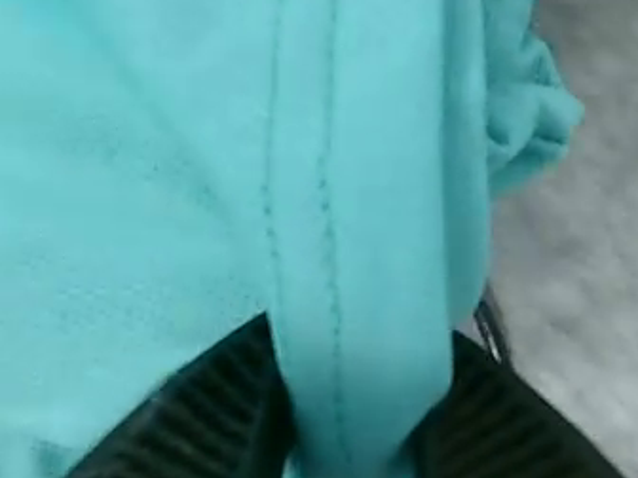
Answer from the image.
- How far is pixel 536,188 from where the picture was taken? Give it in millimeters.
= 156
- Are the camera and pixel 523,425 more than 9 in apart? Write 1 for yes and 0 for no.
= 0
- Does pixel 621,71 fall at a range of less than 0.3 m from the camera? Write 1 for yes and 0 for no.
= 1
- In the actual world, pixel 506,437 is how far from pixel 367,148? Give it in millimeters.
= 38
